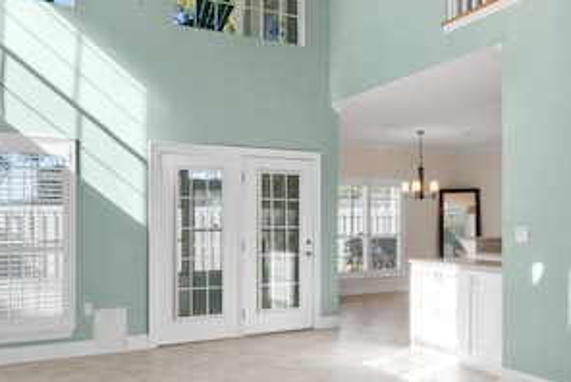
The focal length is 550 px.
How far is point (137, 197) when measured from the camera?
5.45 m

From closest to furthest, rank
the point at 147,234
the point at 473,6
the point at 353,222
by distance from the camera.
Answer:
the point at 473,6 → the point at 147,234 → the point at 353,222

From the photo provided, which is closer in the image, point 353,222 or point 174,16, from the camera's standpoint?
point 174,16

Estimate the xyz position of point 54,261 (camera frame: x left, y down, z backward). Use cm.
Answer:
(210, 65, -507)

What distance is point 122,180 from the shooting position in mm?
5388

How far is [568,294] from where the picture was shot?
3679 millimetres

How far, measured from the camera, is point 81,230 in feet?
17.1

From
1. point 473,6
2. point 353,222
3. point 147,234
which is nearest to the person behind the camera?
point 473,6

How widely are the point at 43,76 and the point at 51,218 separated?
1.30m

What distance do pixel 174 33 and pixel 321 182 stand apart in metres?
2.27

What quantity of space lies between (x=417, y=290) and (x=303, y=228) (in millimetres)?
1559

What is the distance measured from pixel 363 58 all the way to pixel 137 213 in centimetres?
282

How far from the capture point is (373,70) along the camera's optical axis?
5.71m

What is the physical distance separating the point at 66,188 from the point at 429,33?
11.7 feet

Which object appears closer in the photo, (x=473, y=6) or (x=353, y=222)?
(x=473, y=6)

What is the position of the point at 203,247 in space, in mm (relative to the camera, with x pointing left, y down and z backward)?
(850, 601, -5771)

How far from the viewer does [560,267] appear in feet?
12.3

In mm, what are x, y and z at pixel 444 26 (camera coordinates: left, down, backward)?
(-1363, -1401, -4714)

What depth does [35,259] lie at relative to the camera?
16.4 ft

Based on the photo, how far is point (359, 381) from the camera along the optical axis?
14.0 ft

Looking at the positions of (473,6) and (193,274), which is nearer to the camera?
(473,6)

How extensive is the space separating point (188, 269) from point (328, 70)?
2.80 metres

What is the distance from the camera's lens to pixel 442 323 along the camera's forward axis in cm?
502
